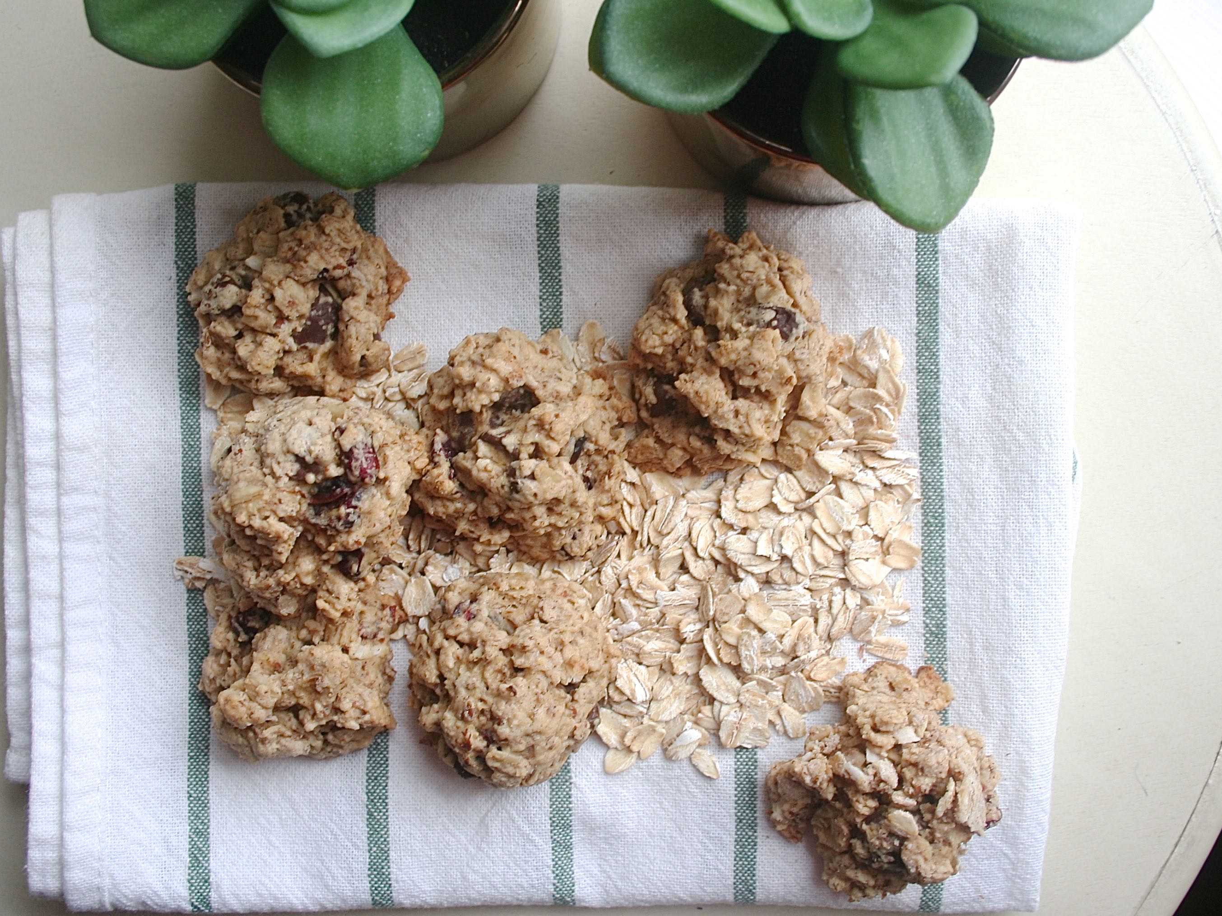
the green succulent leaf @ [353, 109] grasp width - 0.043 meters
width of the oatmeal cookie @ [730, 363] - 0.055 meters
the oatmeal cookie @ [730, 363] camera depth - 0.370 meters
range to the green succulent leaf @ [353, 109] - 0.329 meters
